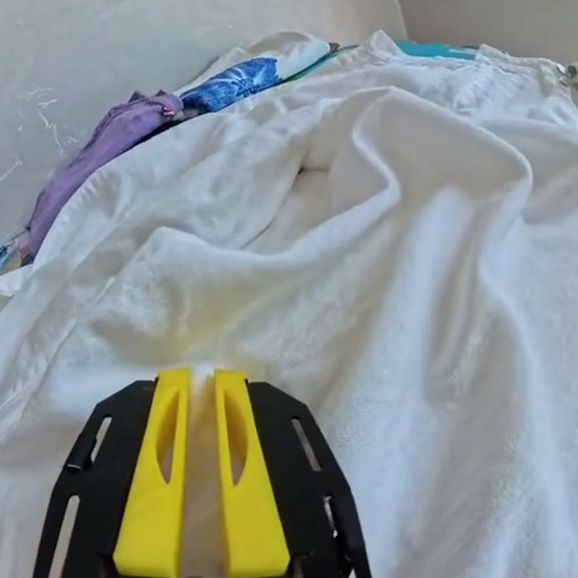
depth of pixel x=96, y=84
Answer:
81cm.
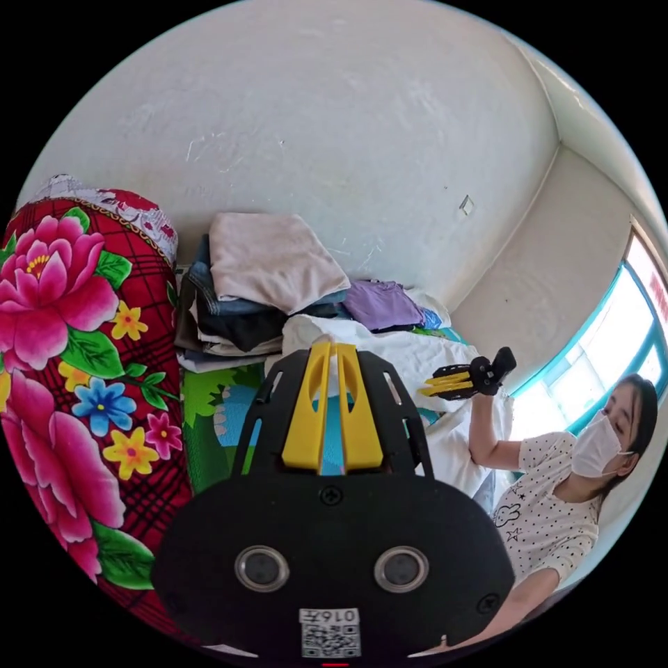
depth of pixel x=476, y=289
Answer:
208cm.
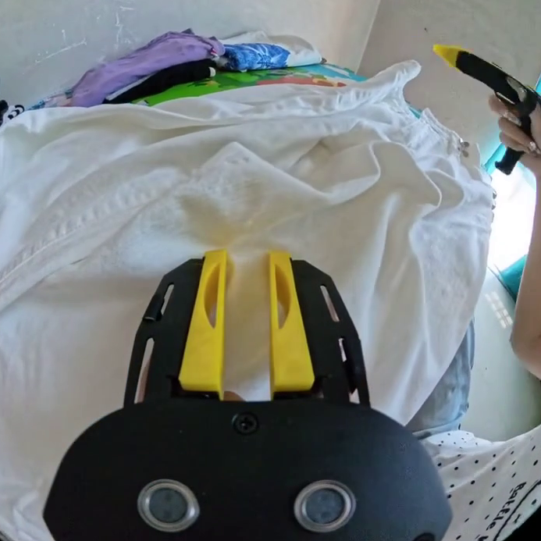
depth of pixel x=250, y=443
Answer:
5cm.
